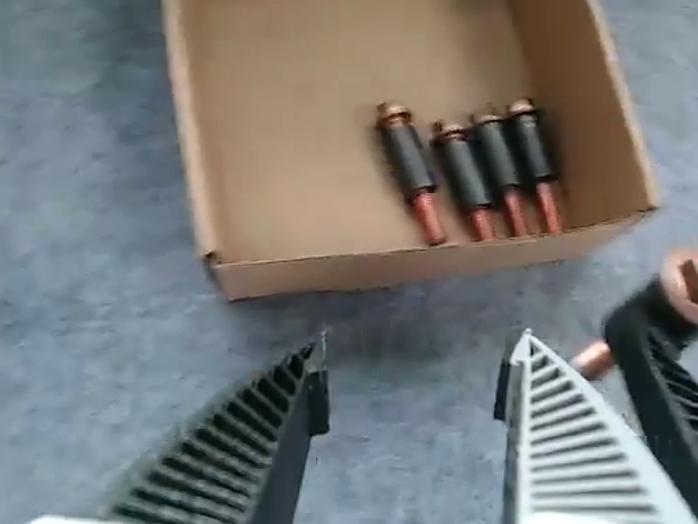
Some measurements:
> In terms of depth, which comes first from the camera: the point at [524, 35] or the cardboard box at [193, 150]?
The cardboard box at [193, 150] is closest.
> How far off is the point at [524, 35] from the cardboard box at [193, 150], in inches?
8 in or so.
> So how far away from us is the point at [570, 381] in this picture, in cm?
It's 11 cm away.
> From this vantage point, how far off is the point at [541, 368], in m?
Looks like 0.12 m.
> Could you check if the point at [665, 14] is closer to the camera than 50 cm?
Yes.
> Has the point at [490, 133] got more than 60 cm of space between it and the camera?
No.
